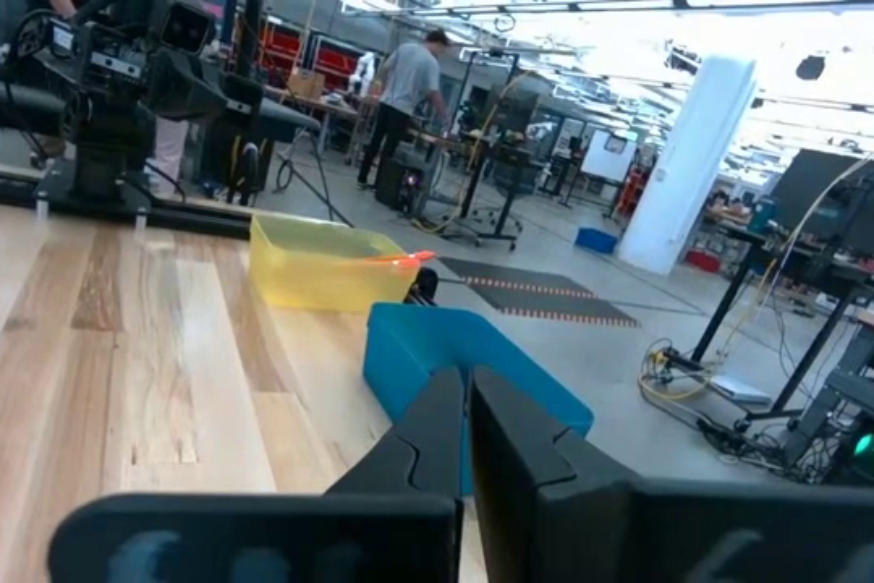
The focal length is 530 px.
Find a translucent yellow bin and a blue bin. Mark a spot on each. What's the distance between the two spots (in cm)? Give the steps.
Translucent yellow bin: at (313, 274), depth: about 56.9 cm
Blue bin: at (424, 339), depth: about 52.5 cm
Offset across the image: about 13.6 cm
Depth offset = 56.9 - 52.5 = 4.4 cm
Total distance = sqrt(offset across the image^2 + depth offset^2) = sqrt(13.6^2 + 4.4^2) = 14.3 cm
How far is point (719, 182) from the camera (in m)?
5.261
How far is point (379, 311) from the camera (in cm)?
49.2
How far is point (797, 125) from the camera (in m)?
4.714
